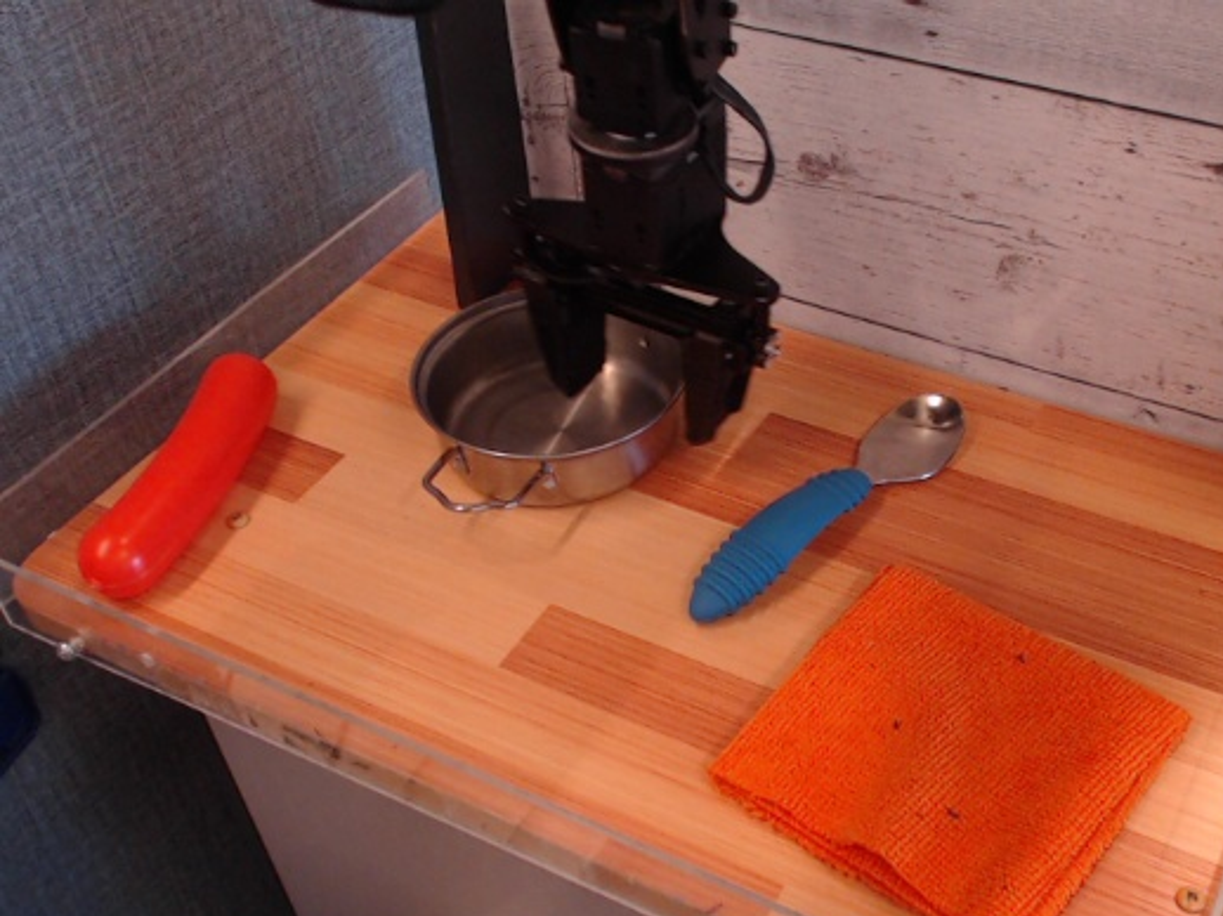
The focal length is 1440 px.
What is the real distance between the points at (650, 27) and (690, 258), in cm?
7.9
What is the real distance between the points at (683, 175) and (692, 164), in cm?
0.6
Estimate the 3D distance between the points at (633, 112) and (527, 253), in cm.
8.9
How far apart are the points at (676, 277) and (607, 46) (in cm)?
7.7
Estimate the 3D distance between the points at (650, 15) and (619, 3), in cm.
1.2
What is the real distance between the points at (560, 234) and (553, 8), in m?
0.082
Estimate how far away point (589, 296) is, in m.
0.491
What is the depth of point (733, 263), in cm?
46.5
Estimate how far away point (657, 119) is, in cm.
42.1
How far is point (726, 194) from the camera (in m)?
0.480
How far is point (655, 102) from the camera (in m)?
0.417
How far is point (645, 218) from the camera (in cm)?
44.5
